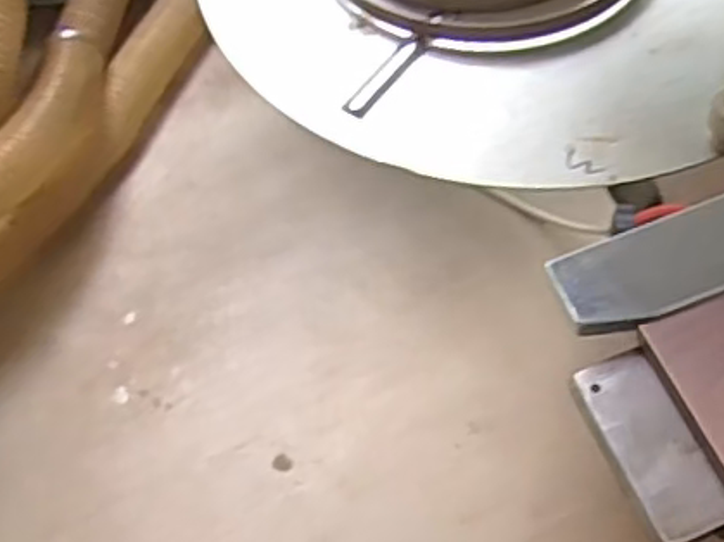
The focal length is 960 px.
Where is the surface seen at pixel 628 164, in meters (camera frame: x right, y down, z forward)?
(0.223, -0.090, 0.787)

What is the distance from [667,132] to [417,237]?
1.071 m

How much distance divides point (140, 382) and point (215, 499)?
0.856 ft

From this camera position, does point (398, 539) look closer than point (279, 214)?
Yes

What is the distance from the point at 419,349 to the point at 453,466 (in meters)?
0.231

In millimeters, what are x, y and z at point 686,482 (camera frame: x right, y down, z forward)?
(209, 137, 597)

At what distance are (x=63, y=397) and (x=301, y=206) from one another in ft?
1.804

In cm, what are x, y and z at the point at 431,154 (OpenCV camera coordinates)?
(6.0, -10.0, 82.4)

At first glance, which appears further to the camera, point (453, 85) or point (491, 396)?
point (491, 396)

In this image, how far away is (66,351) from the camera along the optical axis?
179.1 cm

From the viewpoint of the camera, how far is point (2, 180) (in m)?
1.786

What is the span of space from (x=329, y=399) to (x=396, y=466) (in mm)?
172

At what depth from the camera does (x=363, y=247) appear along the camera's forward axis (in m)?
1.866

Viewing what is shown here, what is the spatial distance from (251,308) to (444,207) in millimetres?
412

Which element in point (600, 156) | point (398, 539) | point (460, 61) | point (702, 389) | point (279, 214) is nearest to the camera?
point (702, 389)

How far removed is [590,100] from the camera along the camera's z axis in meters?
0.830

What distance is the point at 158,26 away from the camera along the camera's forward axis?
2.138 meters

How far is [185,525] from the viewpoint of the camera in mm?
1608

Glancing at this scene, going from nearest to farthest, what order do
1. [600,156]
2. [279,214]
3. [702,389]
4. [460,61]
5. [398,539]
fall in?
1. [702,389]
2. [600,156]
3. [460,61]
4. [398,539]
5. [279,214]

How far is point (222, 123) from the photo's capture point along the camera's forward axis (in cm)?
204.2

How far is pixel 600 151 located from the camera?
79.8cm

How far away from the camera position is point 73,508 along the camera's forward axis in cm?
164.6
